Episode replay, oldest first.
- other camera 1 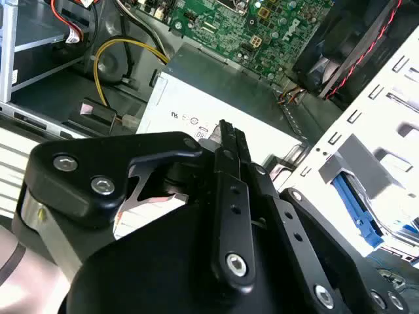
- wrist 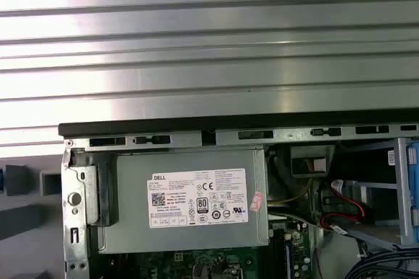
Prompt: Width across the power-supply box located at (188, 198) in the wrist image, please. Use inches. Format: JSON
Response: {"answer_in": 3.0}

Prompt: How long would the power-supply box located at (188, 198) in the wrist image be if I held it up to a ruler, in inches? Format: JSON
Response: {"answer_in": 4.5}

